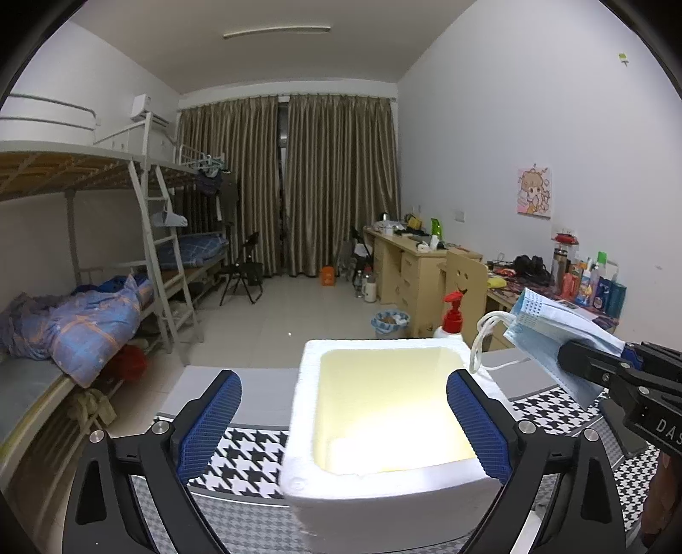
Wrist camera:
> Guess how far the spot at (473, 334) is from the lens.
1.11 metres
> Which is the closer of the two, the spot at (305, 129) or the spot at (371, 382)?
the spot at (371, 382)
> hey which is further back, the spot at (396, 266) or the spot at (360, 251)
the spot at (360, 251)
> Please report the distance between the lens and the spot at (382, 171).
3.47 metres
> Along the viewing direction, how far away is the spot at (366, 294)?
2.89 metres
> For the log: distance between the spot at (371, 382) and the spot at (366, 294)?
2.63 metres
